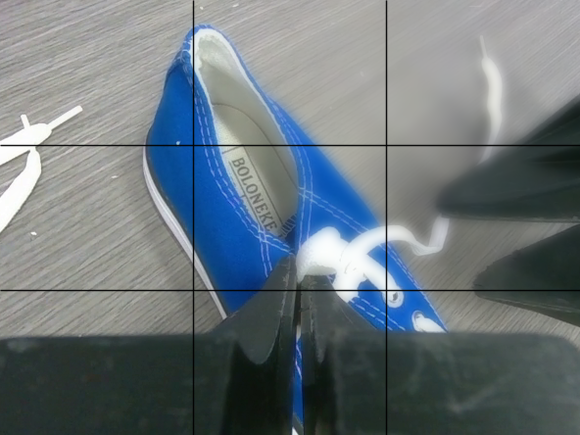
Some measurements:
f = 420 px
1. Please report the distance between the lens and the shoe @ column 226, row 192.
approx. 169 mm
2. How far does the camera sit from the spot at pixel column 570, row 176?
approx. 140 mm
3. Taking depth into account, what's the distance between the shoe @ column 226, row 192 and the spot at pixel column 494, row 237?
approx. 179 mm
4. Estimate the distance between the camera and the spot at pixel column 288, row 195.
approx. 206 mm
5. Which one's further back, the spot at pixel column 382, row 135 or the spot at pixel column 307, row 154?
the spot at pixel column 382, row 135
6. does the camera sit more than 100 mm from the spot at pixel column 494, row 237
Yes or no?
yes
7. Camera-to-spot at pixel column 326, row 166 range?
approx. 178 mm
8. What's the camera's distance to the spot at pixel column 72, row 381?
approx. 32 mm
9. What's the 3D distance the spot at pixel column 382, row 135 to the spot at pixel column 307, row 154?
approx. 105 mm
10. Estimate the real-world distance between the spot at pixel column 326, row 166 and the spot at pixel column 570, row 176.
approx. 89 mm
